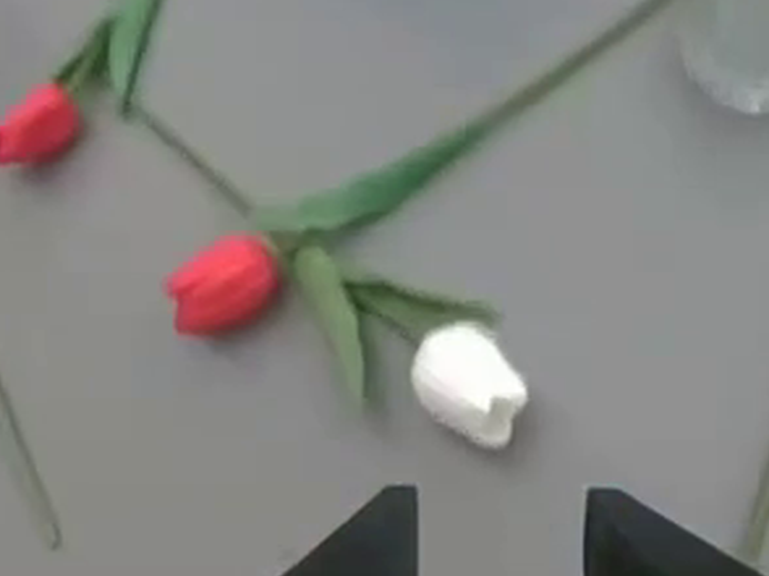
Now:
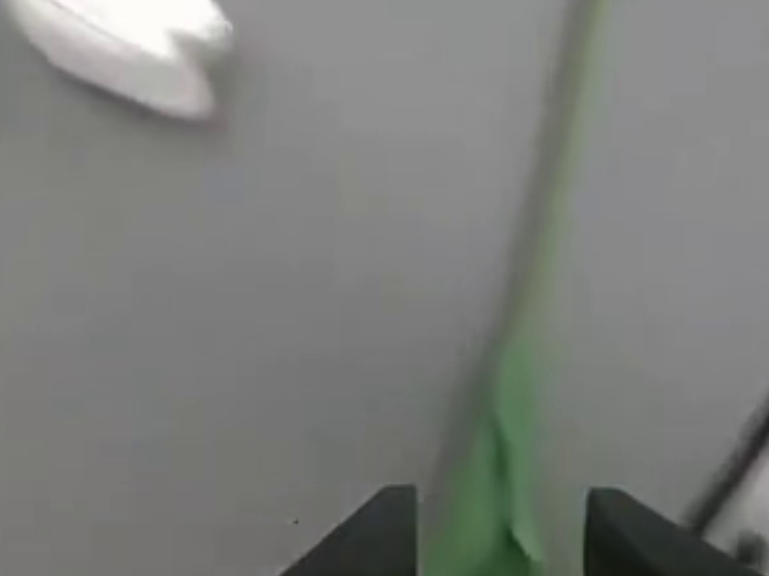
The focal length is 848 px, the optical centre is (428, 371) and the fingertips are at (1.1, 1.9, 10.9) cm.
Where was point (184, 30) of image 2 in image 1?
[501, 396]
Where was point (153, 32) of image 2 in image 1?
[484, 397]
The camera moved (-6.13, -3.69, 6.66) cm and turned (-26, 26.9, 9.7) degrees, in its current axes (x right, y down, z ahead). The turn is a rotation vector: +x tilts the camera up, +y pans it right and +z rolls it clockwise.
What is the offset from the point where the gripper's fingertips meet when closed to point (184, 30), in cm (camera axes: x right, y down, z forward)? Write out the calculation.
Match in image 1: (501, 396)
Lens distortion: small
Without the rotation = (501, 396) rotated by (26, -26.9, -9.7) degrees = (31, -10)
Shift in x = 31 − 184 = -153 px
Pixels from centre = 31 − 428 = -397 px
Depth = (focal length × move right − pixels from centre × move ahead) ÷ shift = (848 × (-6.13) − (-397) × 6.66) ÷ (-153) = (-5198.24 − (-2644.02)) ÷ (-153) = -2554.22 ÷ (-153) = 16.7 cm
Right of the camera = (x − centre x) × depth ÷ focal length = (184 − 428) × 16.7 ÷ 848 = -4.8 cm
Down from the camera = (y − centre y) × depth ÷ focal length = (30 − 371) × 16.7 ÷ 848 = -6.7 cm
Offset = (right, down, depth) − fingertips = (-4.8, -6.7, 16.7) − (1.1, 1.9, 10.9) = (-5.9, -8.6, 5.8) cm
Between the fingers? no
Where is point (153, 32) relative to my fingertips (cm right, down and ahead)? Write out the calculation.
Match in image 1: (484, 397)
Lens distortion: small
Without the rotation = (484, 397) rotated by (26, -26.9, -9.7) degrees = (10, -7)
Shift in x = 10 − 153 = -143 px
Pixels from centre = 10 − 428 = -418 px
Depth = (focal length × move right − pixels from centre × move ahead) ÷ shift = (848 × (-6.13) − (-418) × 6.66) ÷ (-143) = (-5198.24 − (-2783.88)) ÷ (-143) = -2414.36 ÷ (-143) = 16.9 cm
Right of the camera = (x − centre x) × depth ÷ focal length = (153 − 428) × 16.9 ÷ 848 = -5.5 cm
Down from the camera = (y − centre y) × depth ÷ focal length = (32 − 371) × 16.9 ÷ 848 = -6.8 cm
Offset = (right, down, depth) − fingertips = (-5.5, -6.8, 16.9) − (1.1, 1.9, 10.9) = (-6.6, -8.7, 6.0) cm
Between the fingers? no
